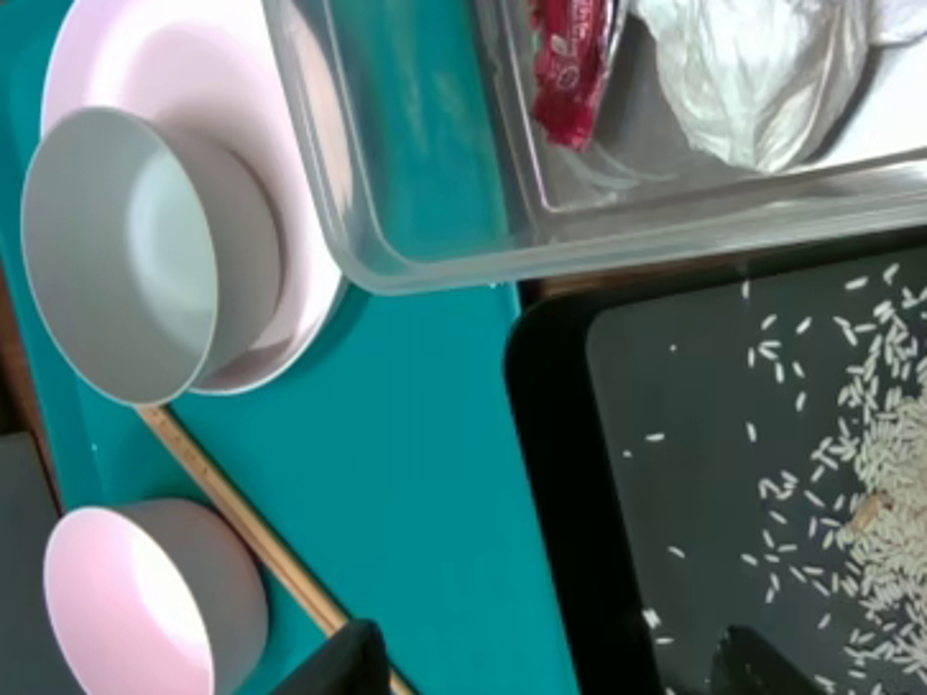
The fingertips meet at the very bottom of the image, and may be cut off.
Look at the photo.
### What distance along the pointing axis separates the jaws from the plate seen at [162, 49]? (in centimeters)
About 31.1 centimeters.

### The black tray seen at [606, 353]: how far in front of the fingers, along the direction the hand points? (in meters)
0.197 meters ahead.

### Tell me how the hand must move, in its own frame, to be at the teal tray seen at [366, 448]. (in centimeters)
Go 7.8 centimeters left, 11.0 centimeters down and 23.7 centimeters forward.

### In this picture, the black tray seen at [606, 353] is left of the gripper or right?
Right, that's it.

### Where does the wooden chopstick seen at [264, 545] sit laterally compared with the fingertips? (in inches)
5.3 inches left.

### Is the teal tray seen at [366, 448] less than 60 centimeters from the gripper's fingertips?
yes

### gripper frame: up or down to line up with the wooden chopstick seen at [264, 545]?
It's down in the gripper's frame.

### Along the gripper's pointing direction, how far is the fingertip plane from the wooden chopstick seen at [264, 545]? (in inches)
9.7 inches.

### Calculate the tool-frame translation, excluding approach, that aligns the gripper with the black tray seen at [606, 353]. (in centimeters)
It's 2.1 centimeters right and 4.7 centimeters down.

